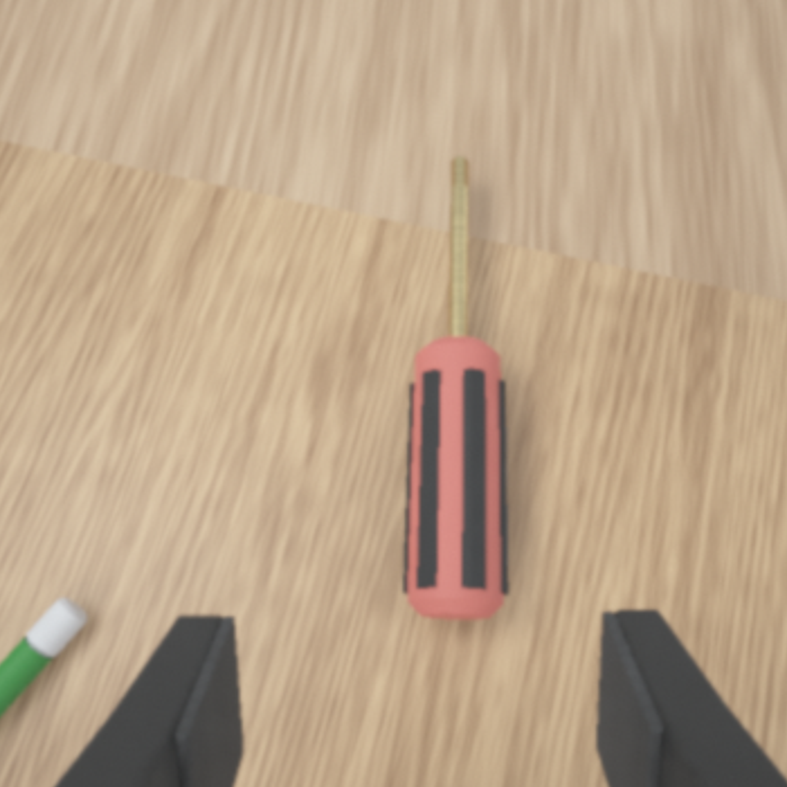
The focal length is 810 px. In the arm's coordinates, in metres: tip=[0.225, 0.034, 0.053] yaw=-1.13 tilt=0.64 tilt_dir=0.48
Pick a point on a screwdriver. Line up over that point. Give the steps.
Screwdriver: at (457, 457)
Where the gripper would land if lowered straight down: (432, 685)
Offset right in the image ≈ 0.007 m
Offset up in the image ≈ 0.050 m
Image right, in the arm's axes = (cos(yaw), sin(yaw)) = (cos(-1.13), sin(-1.13)) = (0.427, -0.904)
Image up, in the arm's axes = (-sin(yaw), cos(yaw)) = (0.904, 0.427)
Move = offset right · image right + offset up · image up = 0.007 · (0.427, -0.904) + 0.050 · (0.904, 0.427) = (0.048, 0.015) m
Target = tip + move = (0.225, 0.034) + (0.048, 0.015) = (0.273, 0.049) m
Length of the move = √(0.048² + 0.015²) = 0.050 m
Already lined up (within 0.02 m)? 0.050 ≥ 0.02, so no
